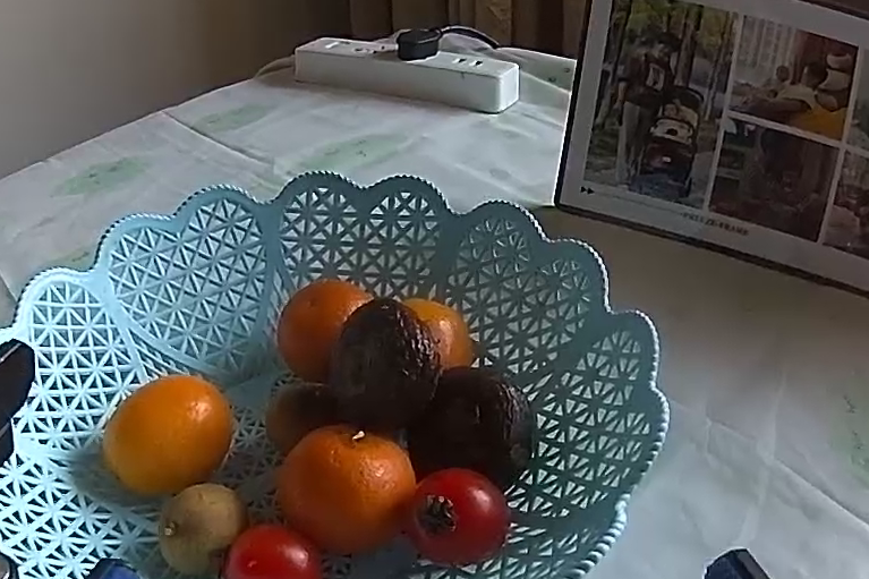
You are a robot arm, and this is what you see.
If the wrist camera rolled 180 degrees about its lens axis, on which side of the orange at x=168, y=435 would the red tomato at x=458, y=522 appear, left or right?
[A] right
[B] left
B
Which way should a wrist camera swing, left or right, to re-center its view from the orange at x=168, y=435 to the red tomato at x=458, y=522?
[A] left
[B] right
B
